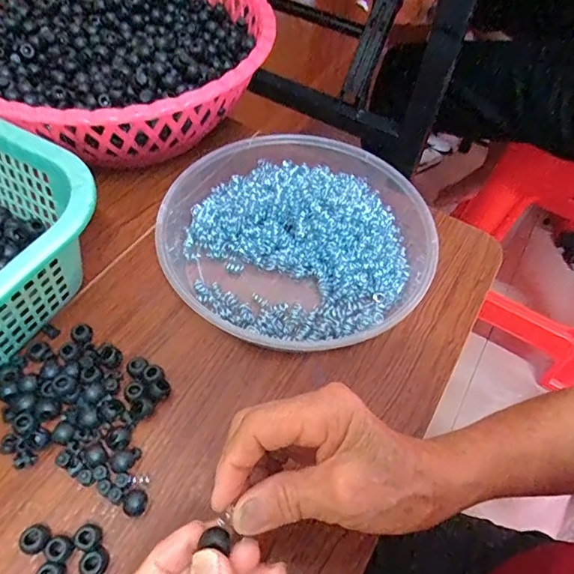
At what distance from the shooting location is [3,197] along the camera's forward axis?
39.3 centimetres

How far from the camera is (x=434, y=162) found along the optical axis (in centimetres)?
146.8

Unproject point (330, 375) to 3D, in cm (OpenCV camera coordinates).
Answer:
(3.3, 6.6, 35.0)

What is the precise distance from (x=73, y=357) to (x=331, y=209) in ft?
0.77

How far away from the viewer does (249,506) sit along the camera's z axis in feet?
0.74

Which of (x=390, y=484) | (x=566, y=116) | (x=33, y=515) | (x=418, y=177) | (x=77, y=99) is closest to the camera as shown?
(x=390, y=484)

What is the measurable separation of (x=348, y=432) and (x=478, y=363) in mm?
855

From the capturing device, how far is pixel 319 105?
0.64 metres

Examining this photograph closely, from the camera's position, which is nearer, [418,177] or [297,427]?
[297,427]

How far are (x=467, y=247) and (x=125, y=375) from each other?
318mm

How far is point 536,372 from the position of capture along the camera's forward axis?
3.201 feet

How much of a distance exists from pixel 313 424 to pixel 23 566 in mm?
208

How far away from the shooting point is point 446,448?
0.816ft

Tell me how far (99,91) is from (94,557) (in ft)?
1.23

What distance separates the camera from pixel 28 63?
44.3 cm

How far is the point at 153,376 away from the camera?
0.33 m

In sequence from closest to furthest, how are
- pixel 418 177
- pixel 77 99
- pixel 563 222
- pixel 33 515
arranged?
1. pixel 33 515
2. pixel 77 99
3. pixel 563 222
4. pixel 418 177

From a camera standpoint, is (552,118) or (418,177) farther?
(418,177)

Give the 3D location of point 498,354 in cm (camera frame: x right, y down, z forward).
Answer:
(45.2, 14.5, 99.8)

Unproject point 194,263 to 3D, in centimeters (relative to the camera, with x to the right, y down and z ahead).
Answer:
(-8.0, -2.0, 40.6)

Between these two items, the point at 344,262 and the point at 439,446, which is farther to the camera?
the point at 344,262

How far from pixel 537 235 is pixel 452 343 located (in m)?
1.11

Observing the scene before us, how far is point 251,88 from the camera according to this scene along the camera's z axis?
2.120 feet
